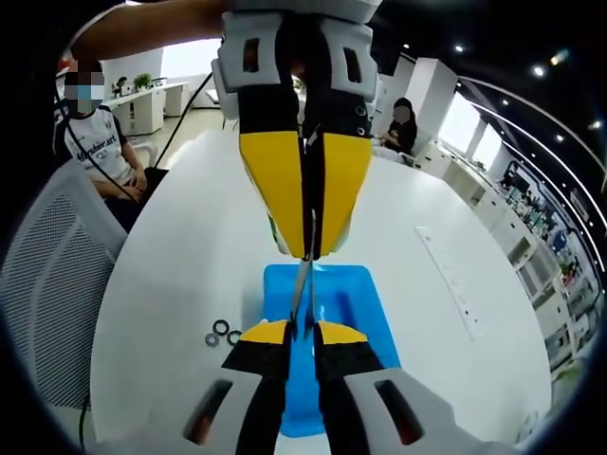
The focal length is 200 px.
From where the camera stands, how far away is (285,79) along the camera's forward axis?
63mm

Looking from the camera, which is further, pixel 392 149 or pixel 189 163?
pixel 392 149

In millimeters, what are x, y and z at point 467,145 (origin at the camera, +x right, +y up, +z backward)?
(4113, 2195, -3523)

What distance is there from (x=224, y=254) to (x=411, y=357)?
292 mm

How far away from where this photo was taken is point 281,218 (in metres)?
0.07

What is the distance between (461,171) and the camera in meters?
2.22

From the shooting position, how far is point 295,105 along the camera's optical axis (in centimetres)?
6.5

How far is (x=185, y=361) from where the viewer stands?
14.4 cm

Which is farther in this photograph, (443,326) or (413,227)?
(413,227)

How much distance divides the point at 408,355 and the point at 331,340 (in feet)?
0.69

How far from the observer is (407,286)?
0.29 m

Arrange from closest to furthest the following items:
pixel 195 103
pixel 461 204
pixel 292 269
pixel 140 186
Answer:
pixel 292 269 < pixel 140 186 < pixel 461 204 < pixel 195 103

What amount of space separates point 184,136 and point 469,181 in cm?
422.6

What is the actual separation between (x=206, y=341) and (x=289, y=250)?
0.17 metres

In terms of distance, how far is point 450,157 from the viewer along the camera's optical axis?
224.9cm

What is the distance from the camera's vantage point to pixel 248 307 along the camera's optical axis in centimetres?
21.3

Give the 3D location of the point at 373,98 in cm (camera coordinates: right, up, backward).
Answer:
(3.0, 6.0, -7.3)

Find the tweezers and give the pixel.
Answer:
(302, 277)
